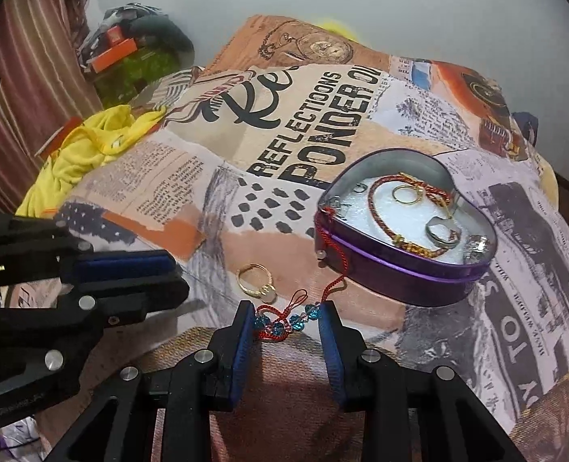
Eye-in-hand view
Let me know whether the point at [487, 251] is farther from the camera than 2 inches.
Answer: yes
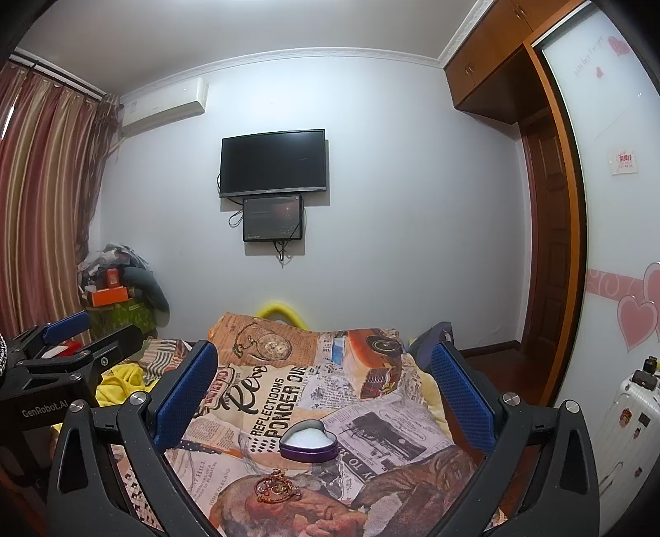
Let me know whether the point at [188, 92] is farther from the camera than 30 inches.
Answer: yes
